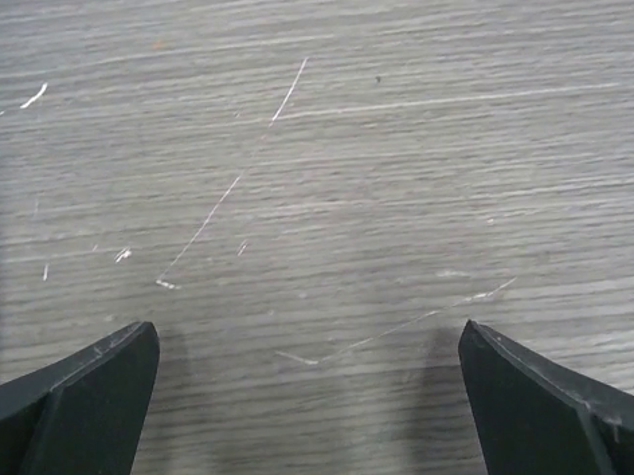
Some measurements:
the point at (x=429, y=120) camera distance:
18.5cm
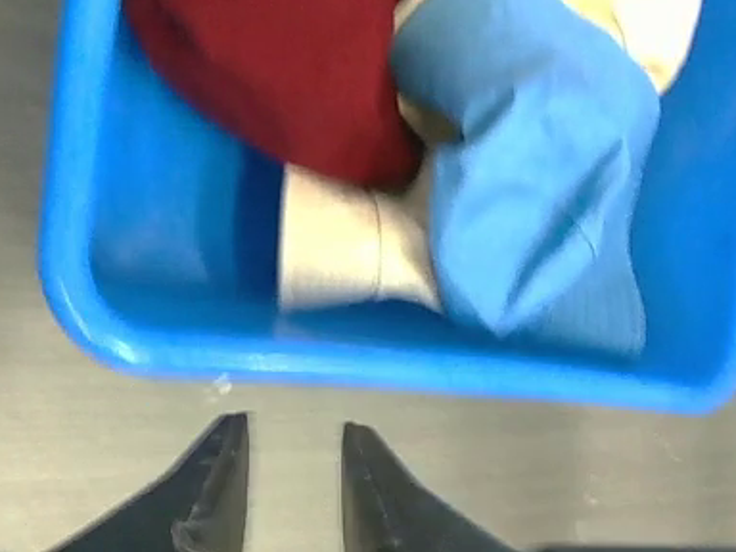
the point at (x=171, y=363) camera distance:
26.9cm
